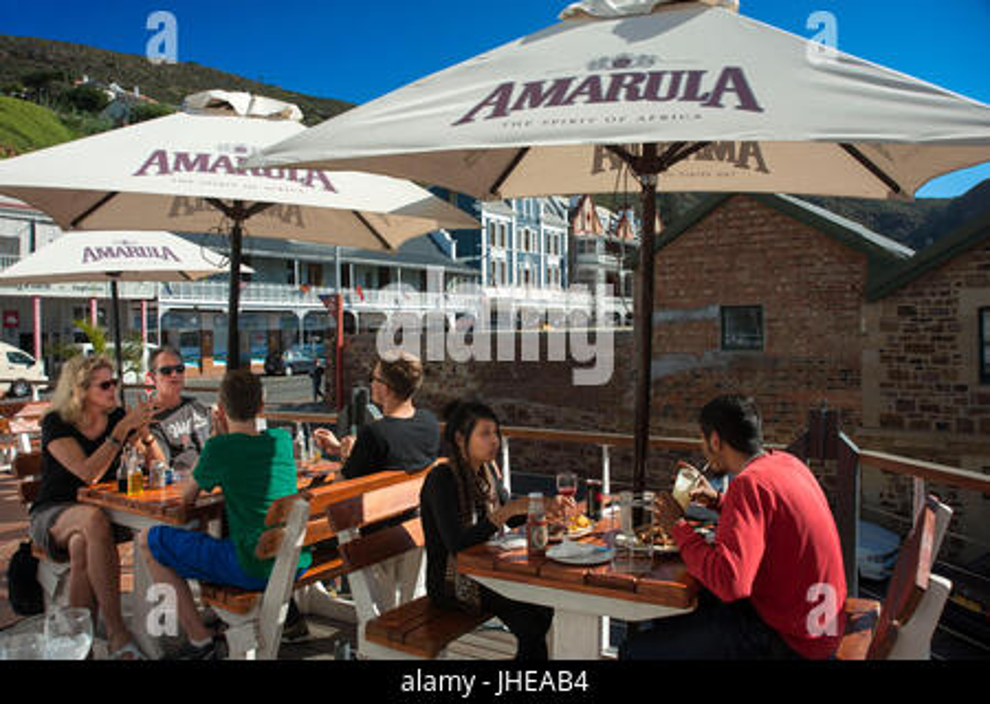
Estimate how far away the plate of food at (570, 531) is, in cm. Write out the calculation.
Endpoints: (548, 535), (594, 523)
Physical size: about 19.6 cm
Size in the image = sqrt((594 - 548)^2 + (535 - 523)^2) = 48 px
Focal length: about 750 px
Distance from the camera = focal length * physical size / size in the image = 750 * 19.6 / 48 = 306.3 cm
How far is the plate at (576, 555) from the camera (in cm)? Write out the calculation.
Endpoints: (546, 551), (614, 557)
Physical size: about 24.5 cm
Size in the image = sqrt((614 - 546)^2 + (557 - 551)^2) = 68 px
Distance from the camera = focal length * physical size / size in the image = 750 * 24.5 / 68 = 270.2 cm
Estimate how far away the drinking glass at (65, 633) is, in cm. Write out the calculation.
Endpoints: (68, 606), (68, 659)
Physical size: about 11.7 cm
Size in the image = 659 - 606 = 53 px
Distance from the camera = focal length * physical size / size in the image = 750 * 11.7 / 53 = 165.6 cm
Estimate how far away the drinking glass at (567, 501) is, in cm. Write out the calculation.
Endpoints: (566, 471), (566, 532)
Physical size: about 25.8 cm
Size in the image = 532 - 471 = 61 px
Distance from the camera = focal length * physical size / size in the image = 750 * 25.8 / 61 = 317.2 cm
